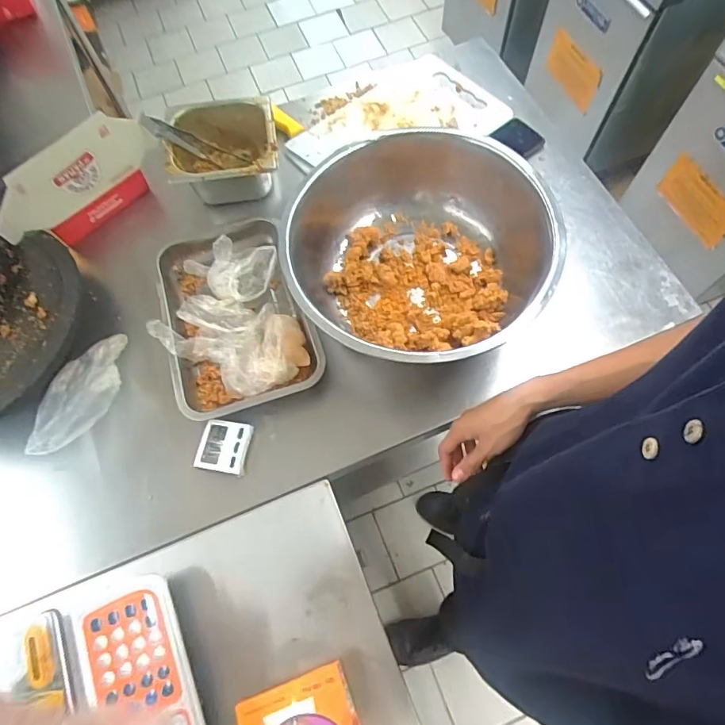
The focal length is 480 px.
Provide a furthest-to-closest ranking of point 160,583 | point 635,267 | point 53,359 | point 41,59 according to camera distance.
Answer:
point 41,59
point 635,267
point 53,359
point 160,583

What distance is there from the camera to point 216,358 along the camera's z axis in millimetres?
703

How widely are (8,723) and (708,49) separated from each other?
1951 mm

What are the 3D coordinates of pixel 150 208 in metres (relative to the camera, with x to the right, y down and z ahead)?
(-0.377, -0.274, 0.854)

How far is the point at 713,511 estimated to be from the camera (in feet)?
0.650

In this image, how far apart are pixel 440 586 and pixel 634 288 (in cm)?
98.3

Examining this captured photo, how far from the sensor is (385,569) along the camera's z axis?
1347 mm

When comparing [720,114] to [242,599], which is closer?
[242,599]

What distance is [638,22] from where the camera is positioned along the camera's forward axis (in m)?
1.172

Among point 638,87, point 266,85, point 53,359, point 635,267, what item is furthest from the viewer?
point 266,85

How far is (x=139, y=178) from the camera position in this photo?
31.79 inches

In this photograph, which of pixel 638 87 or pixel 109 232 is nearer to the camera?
pixel 109 232

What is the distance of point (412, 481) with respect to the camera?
4.687ft

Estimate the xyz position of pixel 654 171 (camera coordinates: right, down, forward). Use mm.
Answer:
(816, -533, 1342)

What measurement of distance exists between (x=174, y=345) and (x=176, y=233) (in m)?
0.317

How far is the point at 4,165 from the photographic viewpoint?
834mm

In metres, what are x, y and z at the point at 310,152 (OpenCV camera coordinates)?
(-0.093, -0.376, 0.861)

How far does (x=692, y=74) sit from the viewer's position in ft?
4.811

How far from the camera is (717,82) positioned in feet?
3.471

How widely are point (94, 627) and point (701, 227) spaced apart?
153.3cm

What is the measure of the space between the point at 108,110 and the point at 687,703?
206.1cm

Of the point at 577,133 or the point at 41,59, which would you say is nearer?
the point at 41,59

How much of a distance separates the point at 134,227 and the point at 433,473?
40.18 inches
